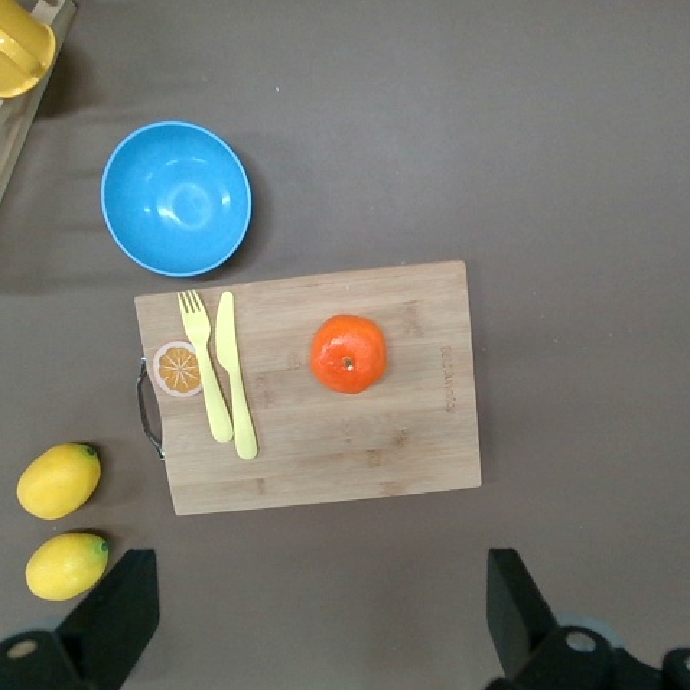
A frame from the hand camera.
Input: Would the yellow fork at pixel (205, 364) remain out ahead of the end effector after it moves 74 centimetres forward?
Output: no
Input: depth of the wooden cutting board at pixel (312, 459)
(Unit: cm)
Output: 58.1
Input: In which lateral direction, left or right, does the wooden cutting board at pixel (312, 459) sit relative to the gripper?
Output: left
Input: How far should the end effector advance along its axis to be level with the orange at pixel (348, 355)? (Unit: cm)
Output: 34.2
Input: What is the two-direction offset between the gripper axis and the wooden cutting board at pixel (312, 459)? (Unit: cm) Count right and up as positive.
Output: (-3.9, -8.8)
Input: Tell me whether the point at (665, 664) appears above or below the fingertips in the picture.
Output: below
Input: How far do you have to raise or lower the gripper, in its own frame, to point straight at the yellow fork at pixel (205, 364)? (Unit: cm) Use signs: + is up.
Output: +1.3
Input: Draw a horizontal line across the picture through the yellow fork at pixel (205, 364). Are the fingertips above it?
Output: no
